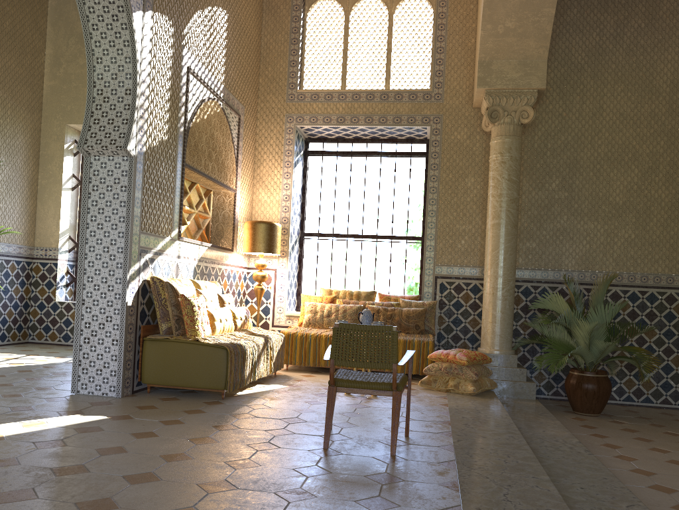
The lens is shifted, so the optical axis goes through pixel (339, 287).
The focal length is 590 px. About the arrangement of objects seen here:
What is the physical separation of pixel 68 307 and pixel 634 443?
11443mm

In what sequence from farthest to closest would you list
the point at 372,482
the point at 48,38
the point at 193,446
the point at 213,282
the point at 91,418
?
the point at 48,38, the point at 213,282, the point at 91,418, the point at 193,446, the point at 372,482

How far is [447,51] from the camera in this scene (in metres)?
11.9

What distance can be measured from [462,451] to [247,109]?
28.2ft

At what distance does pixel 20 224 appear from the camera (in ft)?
42.1

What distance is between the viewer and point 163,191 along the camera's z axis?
8.44 metres

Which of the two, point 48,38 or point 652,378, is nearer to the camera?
point 652,378

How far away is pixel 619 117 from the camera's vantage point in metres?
11.3

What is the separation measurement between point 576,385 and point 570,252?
2833 mm

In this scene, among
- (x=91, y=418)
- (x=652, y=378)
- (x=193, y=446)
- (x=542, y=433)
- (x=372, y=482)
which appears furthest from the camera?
(x=652, y=378)

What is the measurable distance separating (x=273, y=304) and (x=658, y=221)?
7.73 meters

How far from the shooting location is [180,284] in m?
8.44

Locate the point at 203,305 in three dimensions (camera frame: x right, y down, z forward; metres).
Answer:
(-1.93, 0.24, 8.31)

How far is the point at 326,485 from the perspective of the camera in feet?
14.9

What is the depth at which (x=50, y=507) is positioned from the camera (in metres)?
3.82

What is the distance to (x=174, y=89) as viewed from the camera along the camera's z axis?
863 centimetres

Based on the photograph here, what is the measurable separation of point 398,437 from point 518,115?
278 inches

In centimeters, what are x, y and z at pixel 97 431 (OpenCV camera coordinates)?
(-238, 141, 577)

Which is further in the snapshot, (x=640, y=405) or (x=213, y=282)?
(x=640, y=405)

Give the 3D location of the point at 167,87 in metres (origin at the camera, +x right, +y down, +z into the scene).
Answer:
(-2.47, -2.86, 8.42)

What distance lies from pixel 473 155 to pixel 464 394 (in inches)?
199

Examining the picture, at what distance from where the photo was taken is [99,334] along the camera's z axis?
24.9ft

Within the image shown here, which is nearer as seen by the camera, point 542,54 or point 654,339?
point 542,54
